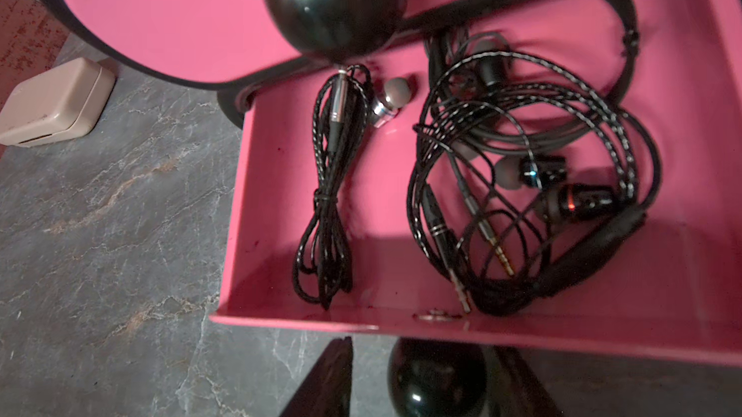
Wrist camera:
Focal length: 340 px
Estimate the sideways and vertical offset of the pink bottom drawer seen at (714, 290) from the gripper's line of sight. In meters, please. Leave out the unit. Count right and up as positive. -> [0.079, 0.021]
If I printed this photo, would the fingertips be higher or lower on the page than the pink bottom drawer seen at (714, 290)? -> lower
